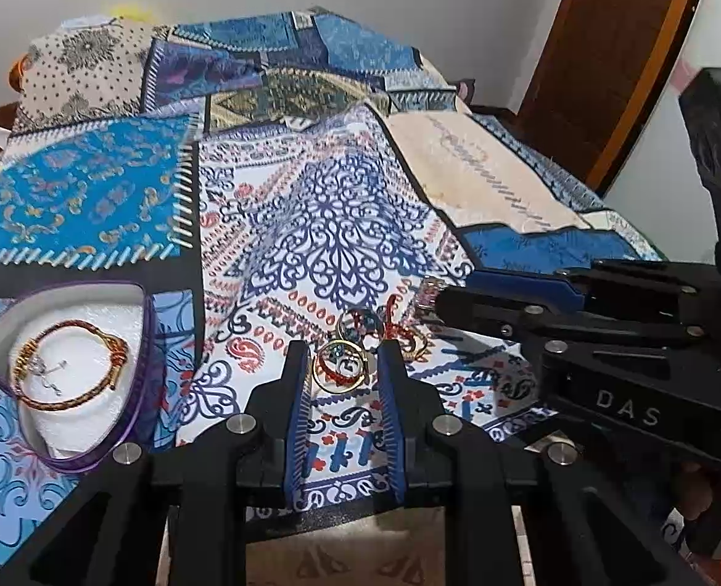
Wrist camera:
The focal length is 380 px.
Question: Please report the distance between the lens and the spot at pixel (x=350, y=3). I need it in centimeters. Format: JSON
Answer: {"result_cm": 121.9}

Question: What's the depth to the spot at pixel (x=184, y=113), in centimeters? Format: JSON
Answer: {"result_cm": 37.9}

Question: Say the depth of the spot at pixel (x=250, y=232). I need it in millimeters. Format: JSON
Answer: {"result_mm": 241}

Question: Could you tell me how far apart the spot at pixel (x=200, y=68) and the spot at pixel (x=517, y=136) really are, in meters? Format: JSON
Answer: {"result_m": 2.054}

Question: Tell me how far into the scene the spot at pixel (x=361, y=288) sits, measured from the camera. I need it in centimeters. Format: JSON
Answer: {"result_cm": 18.5}

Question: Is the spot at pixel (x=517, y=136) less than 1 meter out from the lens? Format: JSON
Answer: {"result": false}

